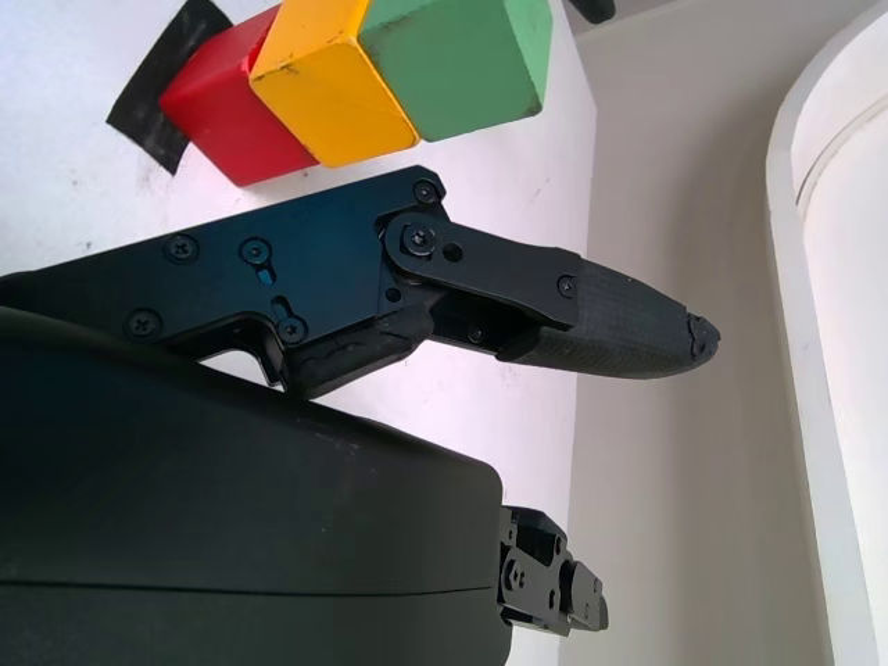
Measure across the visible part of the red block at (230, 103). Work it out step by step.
Real size ≈ 6.1 cm
Edge pixels: (213, 38), (252, 184)
Size in pixels = sqrt((252 - 213)^2 + (184 - 38)^2) = 151 px
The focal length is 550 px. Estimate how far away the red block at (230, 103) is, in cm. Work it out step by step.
Depth = focal length * real size / size in pixels = 550 * 6.1 / 151 = 22.2 cm
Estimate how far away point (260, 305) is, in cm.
7.8
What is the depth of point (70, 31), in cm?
18.7
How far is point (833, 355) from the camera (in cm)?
57.5
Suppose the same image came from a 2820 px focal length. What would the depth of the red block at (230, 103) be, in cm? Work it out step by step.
Depth = focal length * real size / size in pixels = 2820 * 6.1 / 151 = 113.9 cm
